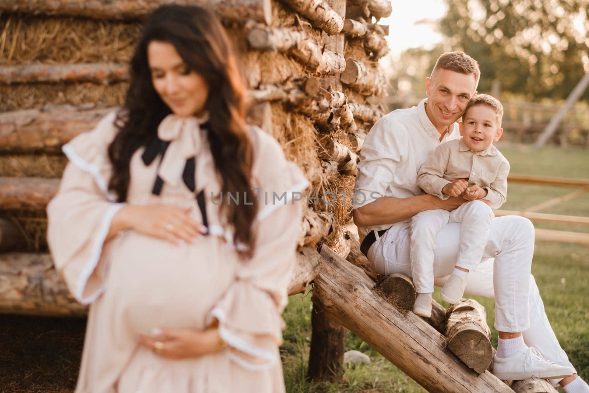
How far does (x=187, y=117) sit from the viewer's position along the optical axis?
1.97 metres

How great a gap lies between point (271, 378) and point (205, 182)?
0.74 m

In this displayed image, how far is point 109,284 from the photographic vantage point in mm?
1890

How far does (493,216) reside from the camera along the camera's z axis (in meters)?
3.21

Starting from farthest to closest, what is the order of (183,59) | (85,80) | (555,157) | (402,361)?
(555,157) → (402,361) → (85,80) → (183,59)

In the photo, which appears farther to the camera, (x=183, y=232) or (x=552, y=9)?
(x=552, y=9)

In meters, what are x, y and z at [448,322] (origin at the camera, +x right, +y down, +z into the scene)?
(0.90, 0.73, 3.30)

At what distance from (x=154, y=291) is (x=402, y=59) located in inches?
2229

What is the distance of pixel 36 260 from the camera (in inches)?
94.0

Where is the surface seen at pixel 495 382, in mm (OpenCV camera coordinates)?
(1084, 1000, 3049)

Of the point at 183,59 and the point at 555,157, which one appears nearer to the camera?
the point at 183,59

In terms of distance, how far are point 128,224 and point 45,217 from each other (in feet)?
2.70

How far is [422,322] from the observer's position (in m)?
3.14

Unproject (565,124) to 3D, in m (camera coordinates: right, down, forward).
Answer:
(13.40, -3.56, 27.92)

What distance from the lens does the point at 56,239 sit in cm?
191

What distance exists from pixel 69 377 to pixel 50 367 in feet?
0.73

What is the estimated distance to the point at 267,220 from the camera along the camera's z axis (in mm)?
1941

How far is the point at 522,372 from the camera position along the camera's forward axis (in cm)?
310

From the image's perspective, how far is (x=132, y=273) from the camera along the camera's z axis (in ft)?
6.12

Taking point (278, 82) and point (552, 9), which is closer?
point (278, 82)

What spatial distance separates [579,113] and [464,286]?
3022cm

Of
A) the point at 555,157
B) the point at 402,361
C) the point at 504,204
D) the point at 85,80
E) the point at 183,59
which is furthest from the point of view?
the point at 555,157

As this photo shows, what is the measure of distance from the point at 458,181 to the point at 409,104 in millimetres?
19541
